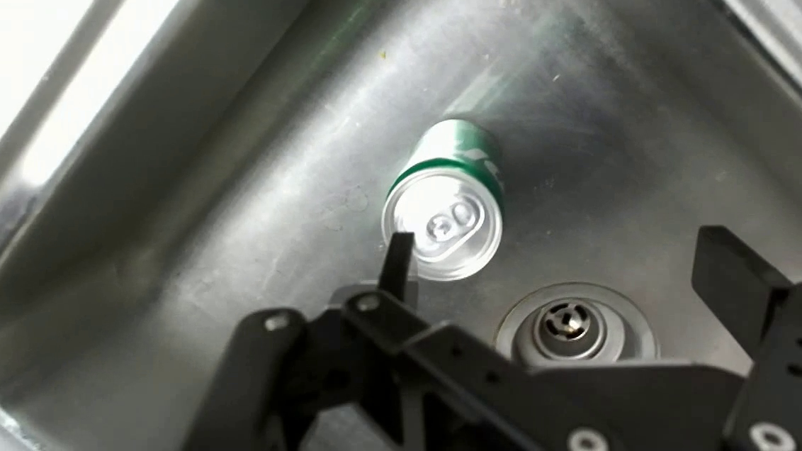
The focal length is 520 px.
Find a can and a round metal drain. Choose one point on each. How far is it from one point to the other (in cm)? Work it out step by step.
Can: at (445, 196), depth ≈ 22.9 cm
Round metal drain: at (574, 322), depth ≈ 38.4 cm
Gap across the image ≈ 13.1 cm
Depth gap = 38.4 − 22.9 = 15.5 cm
Distance = √(gap across the image² + depth gap²) = √(13.1² + 15.5²) = 20.3 cm
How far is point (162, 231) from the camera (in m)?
0.350
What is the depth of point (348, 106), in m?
0.328
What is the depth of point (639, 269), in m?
0.349
